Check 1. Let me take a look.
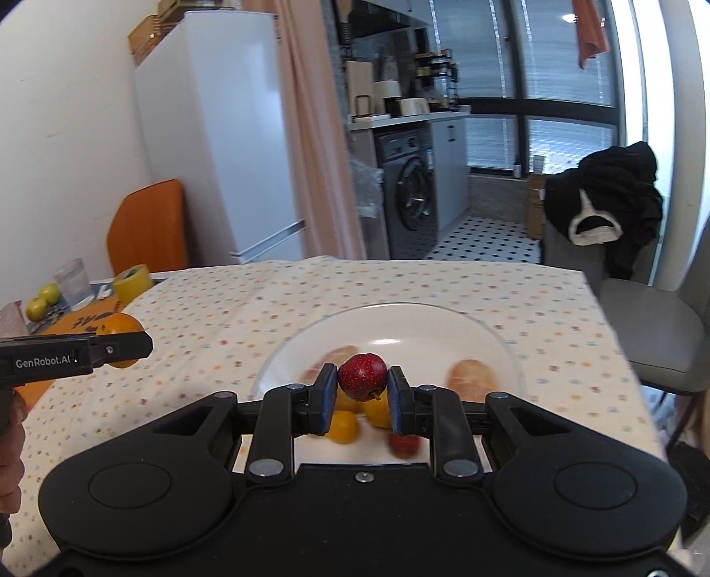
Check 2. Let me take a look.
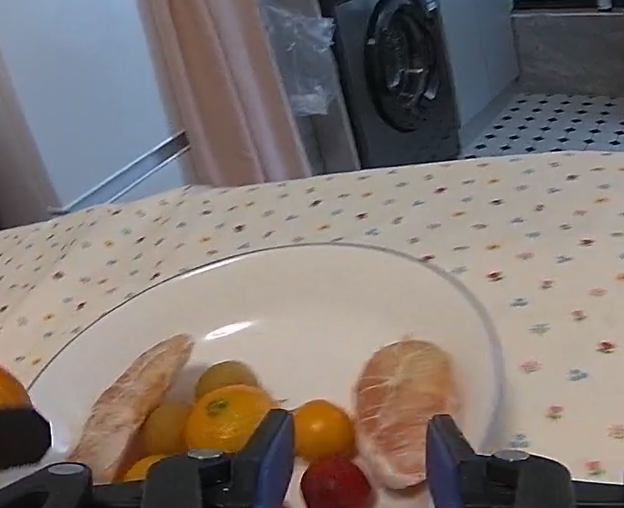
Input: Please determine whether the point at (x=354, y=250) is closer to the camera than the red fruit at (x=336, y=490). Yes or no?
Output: no
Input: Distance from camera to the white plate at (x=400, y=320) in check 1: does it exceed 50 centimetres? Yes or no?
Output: no
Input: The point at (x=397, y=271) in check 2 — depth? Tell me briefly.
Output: Somewhere near 28.4 centimetres.
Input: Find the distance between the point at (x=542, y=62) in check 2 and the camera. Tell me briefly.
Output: 254.1 centimetres, roughly.
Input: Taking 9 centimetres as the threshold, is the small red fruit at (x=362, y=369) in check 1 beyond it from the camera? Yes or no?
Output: yes
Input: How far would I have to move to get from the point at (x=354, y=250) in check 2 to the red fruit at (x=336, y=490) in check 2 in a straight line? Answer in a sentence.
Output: It comes to 13.0 centimetres.
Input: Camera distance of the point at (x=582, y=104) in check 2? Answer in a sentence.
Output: The point at (x=582, y=104) in check 2 sits about 242.0 centimetres away.
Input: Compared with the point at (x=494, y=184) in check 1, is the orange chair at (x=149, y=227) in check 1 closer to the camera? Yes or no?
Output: yes
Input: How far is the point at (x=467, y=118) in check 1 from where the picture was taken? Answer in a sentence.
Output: It's roughly 238.7 centimetres from the lens.
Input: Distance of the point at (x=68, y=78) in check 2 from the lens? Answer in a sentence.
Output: I'd estimate 104.7 centimetres.
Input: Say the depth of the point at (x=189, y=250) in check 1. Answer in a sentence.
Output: The depth is 118.2 centimetres.
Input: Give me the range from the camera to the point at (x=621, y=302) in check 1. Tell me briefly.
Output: 77.7 centimetres, roughly.
